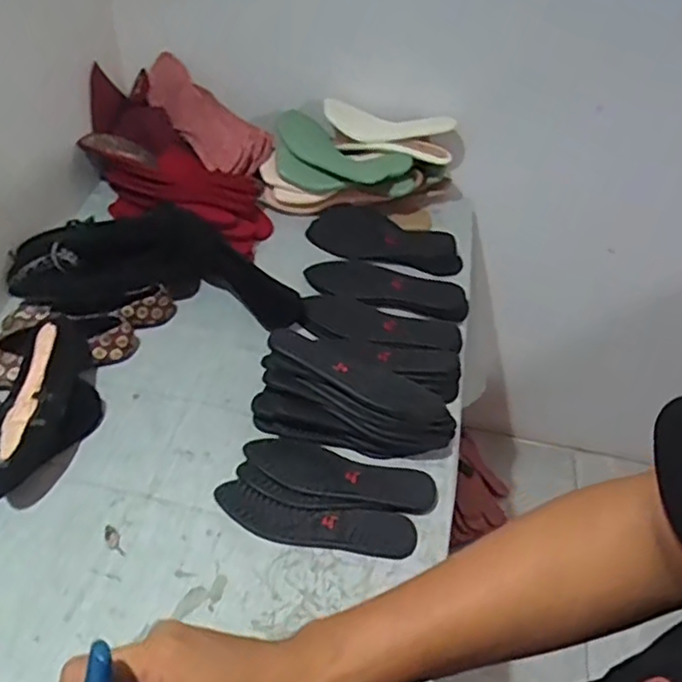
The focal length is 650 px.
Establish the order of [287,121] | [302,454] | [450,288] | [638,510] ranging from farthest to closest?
[287,121]
[450,288]
[302,454]
[638,510]

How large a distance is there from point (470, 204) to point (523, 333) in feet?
1.571

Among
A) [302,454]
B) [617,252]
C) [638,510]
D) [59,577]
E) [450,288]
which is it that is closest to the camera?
[638,510]

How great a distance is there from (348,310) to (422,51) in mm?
377

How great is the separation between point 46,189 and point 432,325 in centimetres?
66.4

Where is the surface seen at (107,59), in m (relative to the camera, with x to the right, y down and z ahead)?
(-0.392, -0.472, 1.100)

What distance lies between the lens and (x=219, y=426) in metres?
0.863

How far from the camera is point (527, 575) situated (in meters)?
0.374

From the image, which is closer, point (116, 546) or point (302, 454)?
point (116, 546)

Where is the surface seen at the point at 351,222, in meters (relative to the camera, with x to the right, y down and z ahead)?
(0.017, -0.197, 1.089)

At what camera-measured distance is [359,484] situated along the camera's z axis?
79.7 cm

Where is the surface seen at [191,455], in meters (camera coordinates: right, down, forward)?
(-0.188, 0.145, 0.827)

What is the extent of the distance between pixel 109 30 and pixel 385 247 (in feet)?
1.880

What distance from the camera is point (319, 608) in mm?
719

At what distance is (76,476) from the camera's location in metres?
0.791

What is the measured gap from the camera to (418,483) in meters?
0.802

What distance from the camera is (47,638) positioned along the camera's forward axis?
678 millimetres

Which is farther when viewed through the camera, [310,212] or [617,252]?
[617,252]

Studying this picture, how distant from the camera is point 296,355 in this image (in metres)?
0.836

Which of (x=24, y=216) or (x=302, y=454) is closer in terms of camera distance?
(x=302, y=454)

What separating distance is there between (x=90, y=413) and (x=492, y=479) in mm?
1153

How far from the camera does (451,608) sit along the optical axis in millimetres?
378

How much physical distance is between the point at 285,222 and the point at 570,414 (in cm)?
104.1
